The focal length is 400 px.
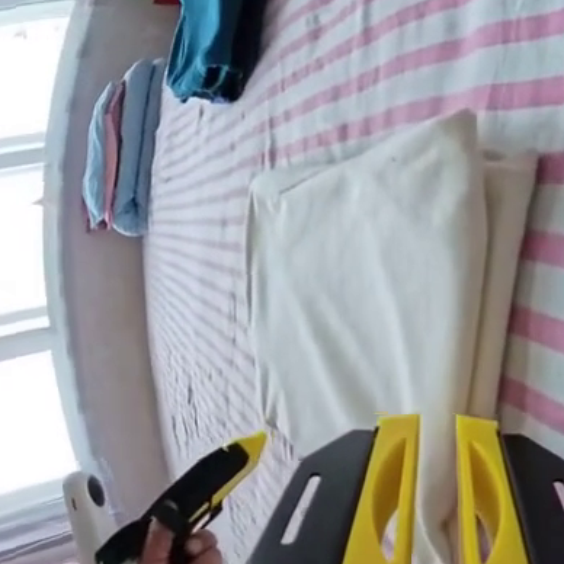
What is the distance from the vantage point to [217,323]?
29.20 inches

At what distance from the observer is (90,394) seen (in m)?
1.980

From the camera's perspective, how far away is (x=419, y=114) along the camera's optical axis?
246 mm

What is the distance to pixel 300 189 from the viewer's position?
32.4cm

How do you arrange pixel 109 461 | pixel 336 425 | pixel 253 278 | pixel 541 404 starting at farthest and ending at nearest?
pixel 109 461 > pixel 253 278 > pixel 336 425 > pixel 541 404

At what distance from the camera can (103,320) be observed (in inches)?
78.37

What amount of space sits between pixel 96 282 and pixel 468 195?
2036 millimetres

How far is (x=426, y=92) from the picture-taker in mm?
239

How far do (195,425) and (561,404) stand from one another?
1026 mm

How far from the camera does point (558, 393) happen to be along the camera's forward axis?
14.4cm

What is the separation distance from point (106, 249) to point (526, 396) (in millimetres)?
2042

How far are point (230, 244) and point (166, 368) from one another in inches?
35.76

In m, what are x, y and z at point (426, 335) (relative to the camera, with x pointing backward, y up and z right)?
(-0.203, -0.026, 0.074)

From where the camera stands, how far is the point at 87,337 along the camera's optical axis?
77.62 inches

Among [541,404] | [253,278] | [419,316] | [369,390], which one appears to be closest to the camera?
[541,404]

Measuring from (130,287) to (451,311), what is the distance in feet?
6.565

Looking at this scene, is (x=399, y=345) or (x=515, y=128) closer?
(x=515, y=128)

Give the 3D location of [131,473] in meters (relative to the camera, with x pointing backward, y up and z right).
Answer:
(-2.069, -0.934, -0.879)

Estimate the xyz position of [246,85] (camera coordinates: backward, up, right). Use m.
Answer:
(-0.577, 0.275, -0.066)

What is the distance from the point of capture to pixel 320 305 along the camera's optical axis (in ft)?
1.063

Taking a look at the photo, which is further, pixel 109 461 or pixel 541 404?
pixel 109 461

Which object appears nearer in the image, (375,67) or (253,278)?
(375,67)

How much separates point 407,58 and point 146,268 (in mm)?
1638
